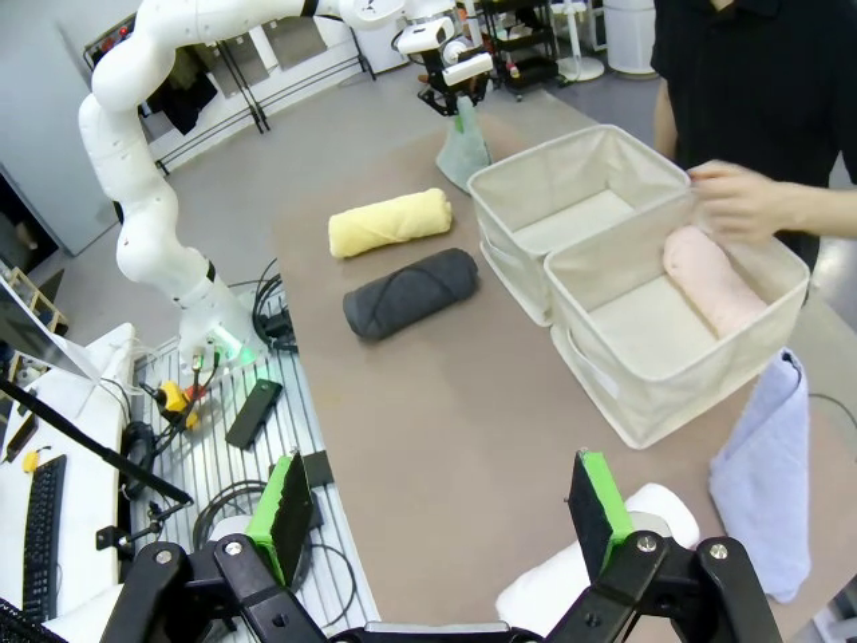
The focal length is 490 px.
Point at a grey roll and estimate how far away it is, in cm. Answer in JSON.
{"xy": [421, 288], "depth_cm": 71.3}
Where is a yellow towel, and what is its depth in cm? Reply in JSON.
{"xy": [418, 215], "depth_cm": 83.0}
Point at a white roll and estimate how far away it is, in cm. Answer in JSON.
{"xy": [533, 603], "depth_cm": 40.1}
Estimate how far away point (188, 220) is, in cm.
310.4
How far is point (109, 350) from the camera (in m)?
1.099
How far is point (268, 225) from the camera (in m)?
2.685
